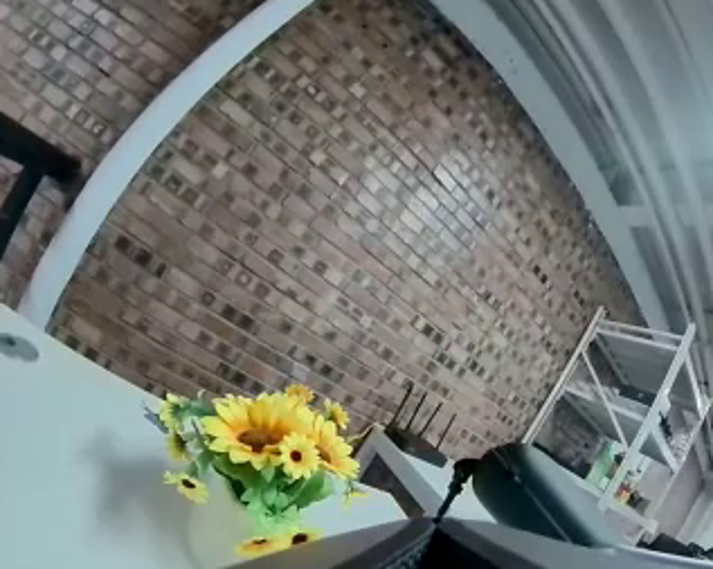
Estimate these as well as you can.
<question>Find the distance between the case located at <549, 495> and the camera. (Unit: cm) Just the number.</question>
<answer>14.6</answer>
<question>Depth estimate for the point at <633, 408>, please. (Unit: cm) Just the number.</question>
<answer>122.0</answer>
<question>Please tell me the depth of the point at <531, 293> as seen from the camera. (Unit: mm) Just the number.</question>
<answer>1550</answer>
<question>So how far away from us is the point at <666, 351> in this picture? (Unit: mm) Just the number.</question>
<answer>1263</answer>
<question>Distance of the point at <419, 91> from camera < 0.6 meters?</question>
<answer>Nope</answer>
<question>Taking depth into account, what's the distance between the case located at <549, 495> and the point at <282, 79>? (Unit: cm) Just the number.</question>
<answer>135.4</answer>
